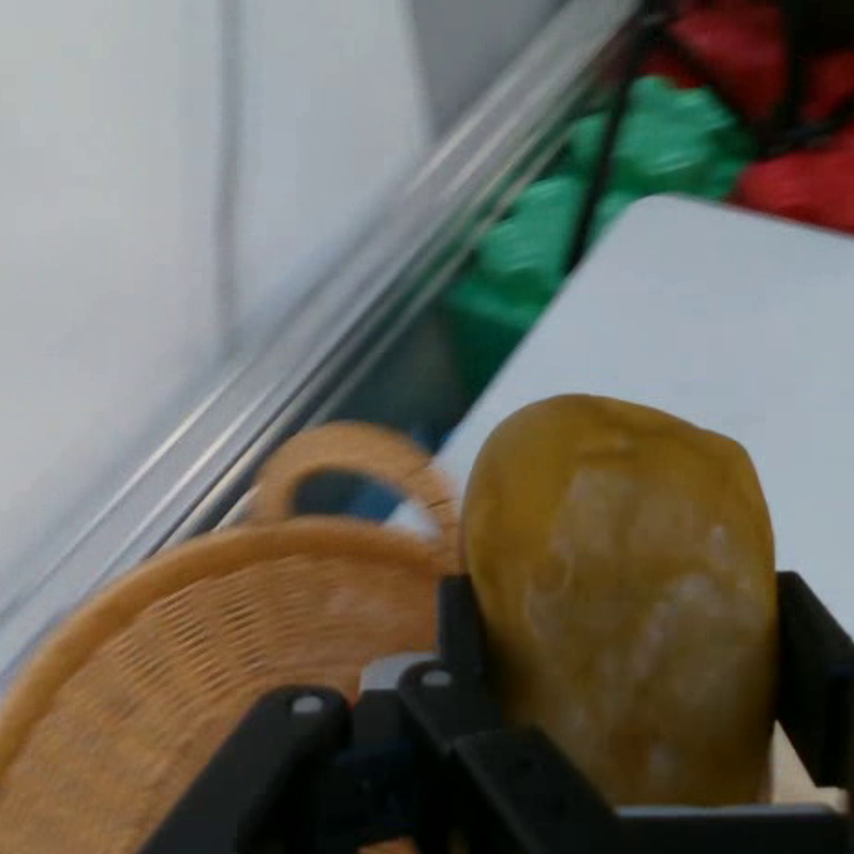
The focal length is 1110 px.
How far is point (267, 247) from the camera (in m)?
0.795
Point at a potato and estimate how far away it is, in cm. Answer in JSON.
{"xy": [621, 581], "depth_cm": 15.5}
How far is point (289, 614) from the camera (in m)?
0.563
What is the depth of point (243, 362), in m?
0.810
